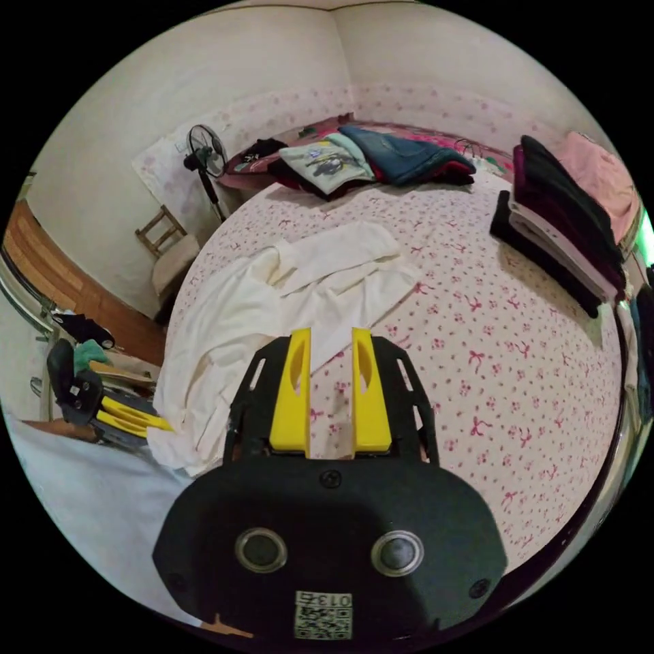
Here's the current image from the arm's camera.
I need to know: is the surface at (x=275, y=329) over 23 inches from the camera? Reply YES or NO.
NO
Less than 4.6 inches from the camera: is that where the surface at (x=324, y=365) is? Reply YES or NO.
NO
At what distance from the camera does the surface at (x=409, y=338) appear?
about 9.4 inches
